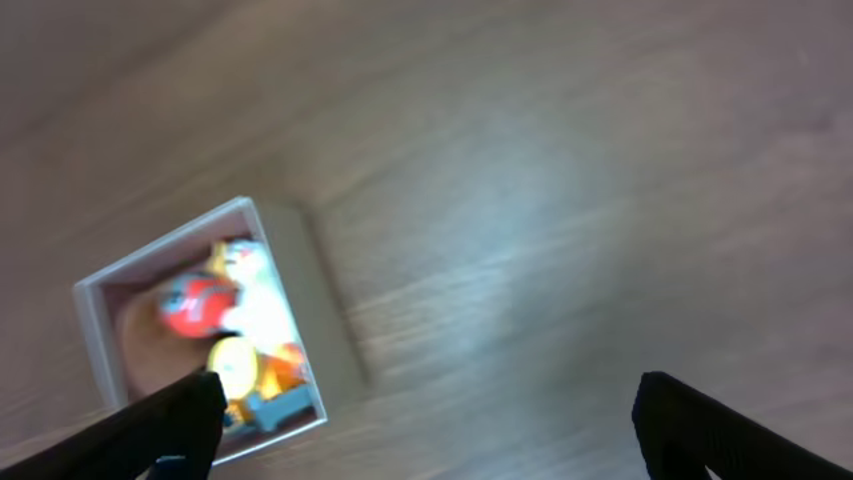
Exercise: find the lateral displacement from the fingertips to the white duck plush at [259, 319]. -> Looks like 14.3 cm left.
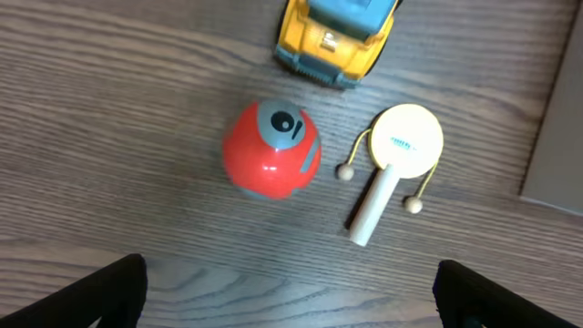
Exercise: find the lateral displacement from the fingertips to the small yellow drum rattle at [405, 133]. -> Looks like 7.6 cm right.
